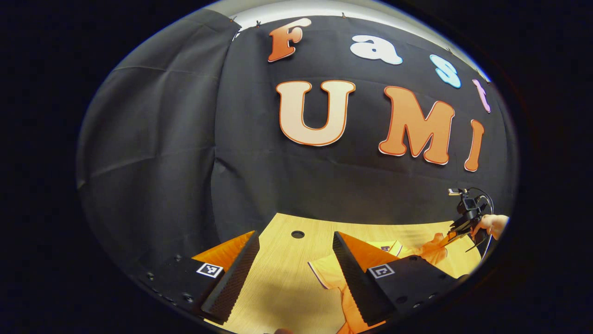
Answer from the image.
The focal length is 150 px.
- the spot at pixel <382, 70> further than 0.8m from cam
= No.
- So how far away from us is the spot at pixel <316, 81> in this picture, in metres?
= 0.509
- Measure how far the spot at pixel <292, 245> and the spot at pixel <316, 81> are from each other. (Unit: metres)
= 0.758
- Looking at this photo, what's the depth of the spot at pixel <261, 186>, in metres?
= 0.693
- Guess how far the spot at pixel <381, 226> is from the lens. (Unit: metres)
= 0.618
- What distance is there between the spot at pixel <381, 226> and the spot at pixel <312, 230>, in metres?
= 0.358
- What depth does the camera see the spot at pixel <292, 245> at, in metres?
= 0.520
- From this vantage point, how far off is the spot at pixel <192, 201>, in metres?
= 0.503
